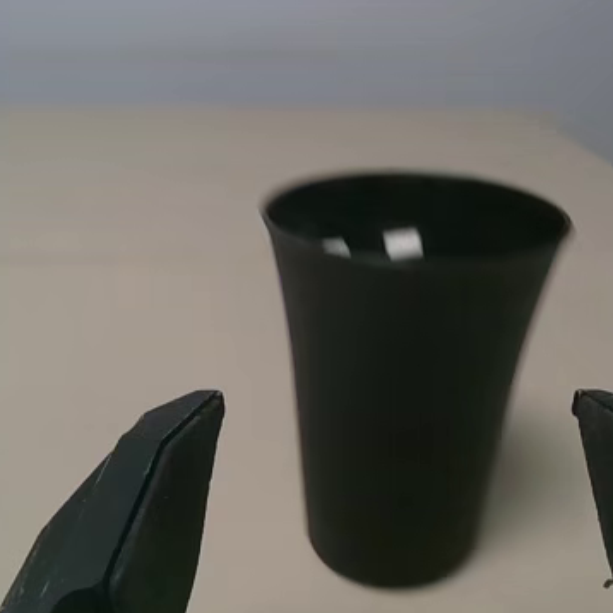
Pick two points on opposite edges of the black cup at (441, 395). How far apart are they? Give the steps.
Real size ≈ 12.7 cm
Edge pixels: (410, 173), (465, 559)
Size in the image = √((465 - 410)² + (559 - 173)²) = 390 px
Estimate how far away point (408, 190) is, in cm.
22.0
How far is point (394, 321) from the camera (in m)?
0.17
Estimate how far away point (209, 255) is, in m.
0.47
